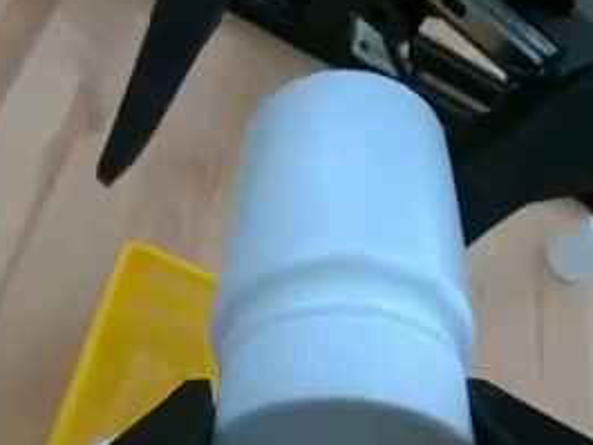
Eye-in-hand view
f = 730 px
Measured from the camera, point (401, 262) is 3.8 inches away.
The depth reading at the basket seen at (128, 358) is 15.5 inches.
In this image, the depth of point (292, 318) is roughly 3.6 inches.
